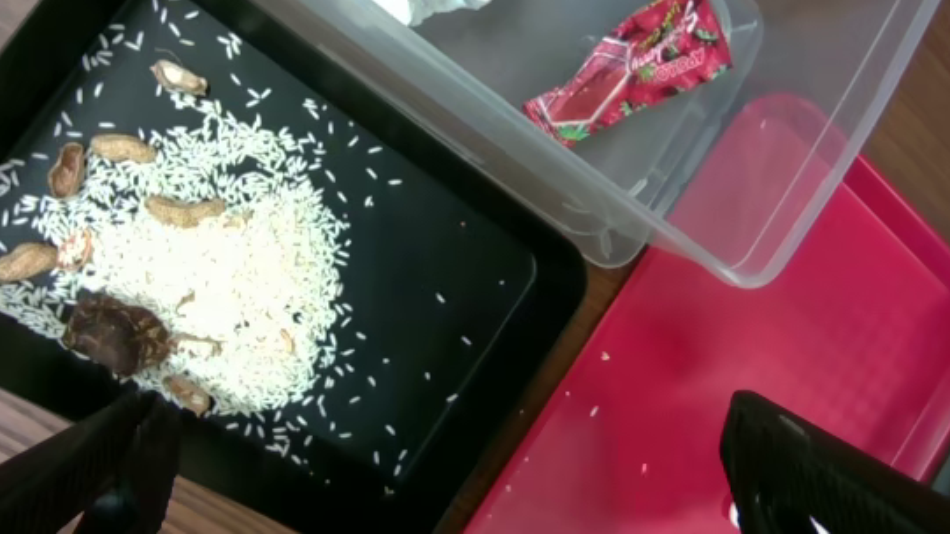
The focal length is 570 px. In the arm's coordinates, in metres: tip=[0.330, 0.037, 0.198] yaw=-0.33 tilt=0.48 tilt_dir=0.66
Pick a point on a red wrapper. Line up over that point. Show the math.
Red wrapper: at (662, 53)
Where the gripper would land: (337, 260)
Gap right in the image ≈ 0.177 m
Gap up in the image ≈ 0.116 m
Image right, in the arm's axes = (cos(yaw), sin(yaw)) = (cos(-0.33), sin(-0.33)) = (0.946, -0.324)
Image up, in the arm's axes = (-sin(yaw), cos(yaw)) = (0.324, 0.946)
Move = gap right × image right + gap up × image up = 0.177 × (0.946, -0.324) + 0.116 × (0.324, 0.946) = (0.205, 0.052) m
Goal = tip + move = (0.330, 0.037) + (0.205, 0.052) = (0.535, 0.089) m
Length of the move = √(0.205² + 0.052²) = 0.211 m
Lined up already (within 0.02 m)? 0.211 ≥ 0.02, so no
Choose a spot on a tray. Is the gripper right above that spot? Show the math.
Tray: at (861, 339)
Where the gripper would land: (337, 260)
Gap right in the image ≈ 0.365 m
Gap up in the image ≈ -0.064 m
Image right, in the arm's axes = (cos(yaw), sin(yaw)) = (cos(-0.33), sin(-0.33)) = (0.946, -0.324)
Image up, in the arm's axes = (-sin(yaw), cos(yaw)) = (0.324, 0.946)
Move = gap right × image right + gap up × image up = 0.365 × (0.946, -0.324) + (-0.064) × (0.324, 0.946) = (0.325, -0.179) m
Goal = tip + move = (0.330, 0.037) + (0.325, -0.179) = (0.655, -0.142) m
Length of the move = √(0.325² + (-0.179)²) = 0.371 m
Lined up (within 0.02 m)? 0.371 ≥ 0.02, so no
